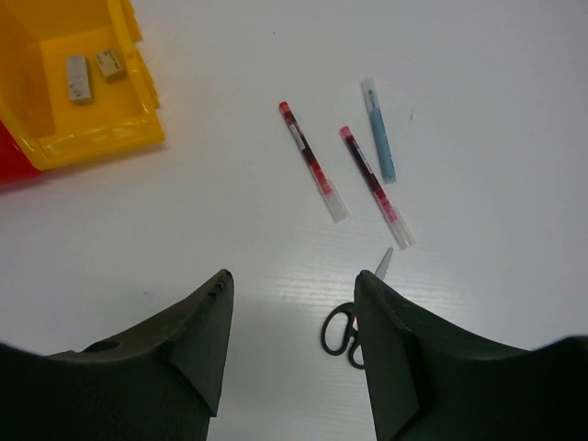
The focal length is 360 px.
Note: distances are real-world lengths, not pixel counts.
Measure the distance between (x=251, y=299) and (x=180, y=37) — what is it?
0.301m

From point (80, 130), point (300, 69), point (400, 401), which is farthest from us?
point (300, 69)

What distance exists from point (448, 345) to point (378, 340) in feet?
0.112

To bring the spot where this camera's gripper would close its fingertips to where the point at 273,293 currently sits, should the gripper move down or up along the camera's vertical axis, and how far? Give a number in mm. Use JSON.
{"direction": "down", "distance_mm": 43}

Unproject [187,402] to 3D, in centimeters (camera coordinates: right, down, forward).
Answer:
(-2.6, 4.3, 8.6)

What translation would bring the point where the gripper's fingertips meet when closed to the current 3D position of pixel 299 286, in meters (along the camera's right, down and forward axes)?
(0.003, 0.036, 0.192)

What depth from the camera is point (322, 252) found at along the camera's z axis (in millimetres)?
349

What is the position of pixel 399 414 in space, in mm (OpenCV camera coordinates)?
(24, 46, 85)

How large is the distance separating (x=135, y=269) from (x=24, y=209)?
0.128 meters

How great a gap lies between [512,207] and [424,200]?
3.60 inches

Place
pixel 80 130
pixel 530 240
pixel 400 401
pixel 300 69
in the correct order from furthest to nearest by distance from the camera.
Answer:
pixel 300 69 > pixel 530 240 > pixel 80 130 > pixel 400 401

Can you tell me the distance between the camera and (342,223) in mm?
357

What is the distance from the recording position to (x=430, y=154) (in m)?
0.377

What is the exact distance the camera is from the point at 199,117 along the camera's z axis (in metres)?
0.379

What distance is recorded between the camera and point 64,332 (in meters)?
0.323

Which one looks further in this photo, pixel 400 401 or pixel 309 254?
pixel 309 254

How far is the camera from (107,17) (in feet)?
1.274

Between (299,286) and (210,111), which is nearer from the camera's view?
(299,286)

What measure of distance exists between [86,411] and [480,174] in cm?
39.8

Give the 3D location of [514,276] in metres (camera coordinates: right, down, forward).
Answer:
(0.210, 0.052, 0.349)

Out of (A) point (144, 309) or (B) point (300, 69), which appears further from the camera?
(B) point (300, 69)

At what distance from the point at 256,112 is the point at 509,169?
0.894ft

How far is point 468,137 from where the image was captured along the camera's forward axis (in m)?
0.383

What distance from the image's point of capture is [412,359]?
0.074m

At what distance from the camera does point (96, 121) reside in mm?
368

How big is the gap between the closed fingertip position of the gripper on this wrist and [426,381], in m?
0.086

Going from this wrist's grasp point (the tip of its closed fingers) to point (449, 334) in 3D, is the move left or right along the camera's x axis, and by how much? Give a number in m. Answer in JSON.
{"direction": "right", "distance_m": 0.036}
